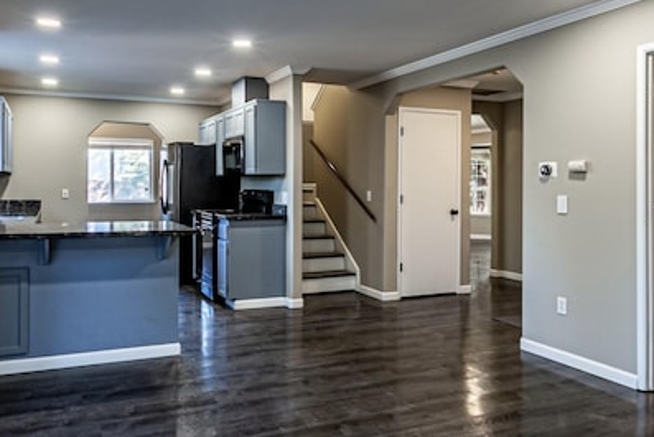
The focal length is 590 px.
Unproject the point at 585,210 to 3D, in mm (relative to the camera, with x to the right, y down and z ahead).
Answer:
(1746, -54, 4097)

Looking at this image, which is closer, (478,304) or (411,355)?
(411,355)

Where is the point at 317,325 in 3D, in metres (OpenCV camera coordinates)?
(-0.09, 0.97, 5.37)

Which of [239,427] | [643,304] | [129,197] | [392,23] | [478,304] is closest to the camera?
[239,427]

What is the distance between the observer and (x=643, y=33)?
3706 mm

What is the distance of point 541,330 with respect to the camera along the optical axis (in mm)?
4491

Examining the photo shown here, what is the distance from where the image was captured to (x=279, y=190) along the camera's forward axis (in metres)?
6.41

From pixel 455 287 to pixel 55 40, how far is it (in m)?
4.93

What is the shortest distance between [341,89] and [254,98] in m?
1.36

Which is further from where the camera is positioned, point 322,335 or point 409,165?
point 409,165

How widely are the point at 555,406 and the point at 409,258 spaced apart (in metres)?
3.41

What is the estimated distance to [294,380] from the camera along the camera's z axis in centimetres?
383

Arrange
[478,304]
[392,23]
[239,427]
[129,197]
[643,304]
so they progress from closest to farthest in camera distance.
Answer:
[239,427] < [643,304] < [392,23] < [478,304] < [129,197]

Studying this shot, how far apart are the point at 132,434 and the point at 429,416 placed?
157cm

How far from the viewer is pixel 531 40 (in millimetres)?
4485

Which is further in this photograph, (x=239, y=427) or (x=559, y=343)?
(x=559, y=343)

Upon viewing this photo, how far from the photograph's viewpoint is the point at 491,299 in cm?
673

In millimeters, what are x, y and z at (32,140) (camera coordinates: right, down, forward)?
(-3829, -1003, 7541)

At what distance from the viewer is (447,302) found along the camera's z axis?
652 cm

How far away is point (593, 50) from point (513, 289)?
393 centimetres

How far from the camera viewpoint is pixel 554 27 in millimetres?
4270

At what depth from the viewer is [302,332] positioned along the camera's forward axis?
5111mm

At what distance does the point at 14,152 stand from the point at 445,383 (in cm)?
624
